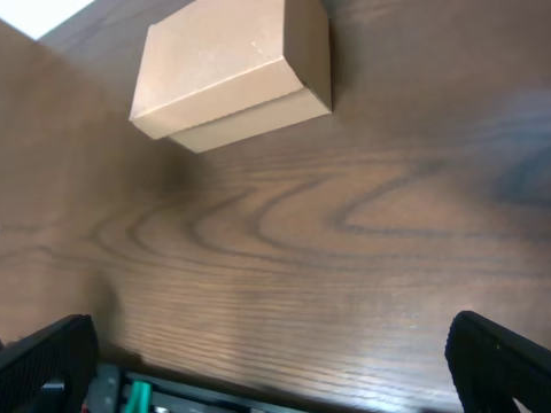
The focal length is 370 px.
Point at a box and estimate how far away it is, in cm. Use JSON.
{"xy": [234, 76], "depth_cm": 33.2}
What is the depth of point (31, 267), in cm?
64.9
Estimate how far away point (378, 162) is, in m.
0.346
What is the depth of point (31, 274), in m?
0.643
